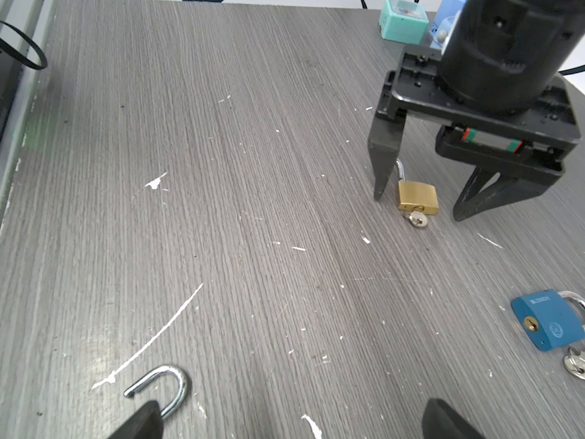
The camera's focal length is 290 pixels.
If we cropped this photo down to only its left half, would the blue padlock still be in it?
no
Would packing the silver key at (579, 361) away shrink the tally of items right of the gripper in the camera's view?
yes
